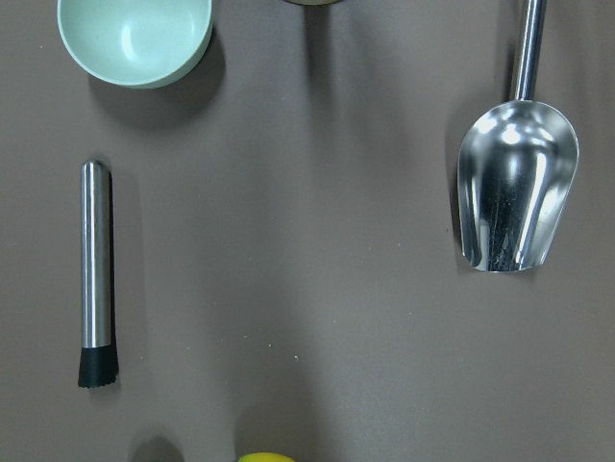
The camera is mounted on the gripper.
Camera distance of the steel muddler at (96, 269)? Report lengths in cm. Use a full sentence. From where the picture was taken, the steel muddler at (96, 269) is about 40.7 cm away.
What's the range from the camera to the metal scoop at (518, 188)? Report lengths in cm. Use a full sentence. The z-distance from the camera to the metal scoop at (518, 188) is 37.8 cm.
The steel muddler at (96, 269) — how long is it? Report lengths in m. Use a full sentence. The maximum extent of the steel muddler at (96, 269) is roughly 0.203 m.
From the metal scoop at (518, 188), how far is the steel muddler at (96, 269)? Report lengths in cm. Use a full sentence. The vector from the metal scoop at (518, 188) to the steel muddler at (96, 269) has a length of 38.1 cm.
